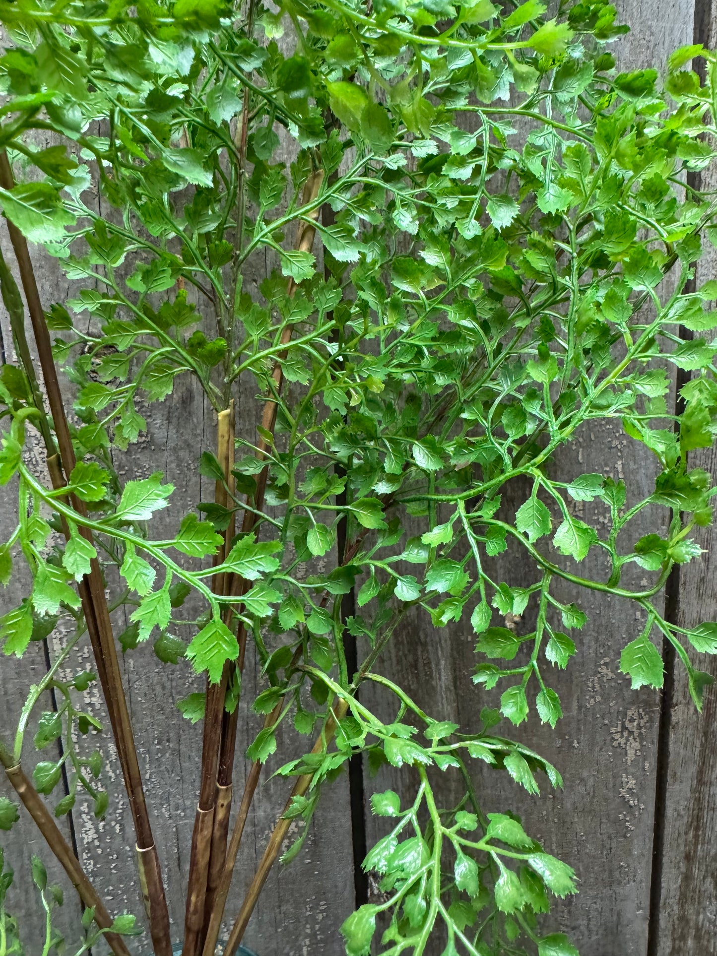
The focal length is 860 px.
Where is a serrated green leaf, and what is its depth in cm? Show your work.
Position in the image: (212, 649)
Edge pixels: (210, 681), (221, 620)
Size in pixels = √((221 − 210)² + (681 − 620)²) = 62 px
True size ≈ 3.6 cm
Depth = focal length × true size / size in pixels = 860 × 3.6 / 62 = 49.9 cm
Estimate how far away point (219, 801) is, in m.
0.659
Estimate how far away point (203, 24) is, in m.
0.423
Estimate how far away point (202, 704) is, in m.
0.655
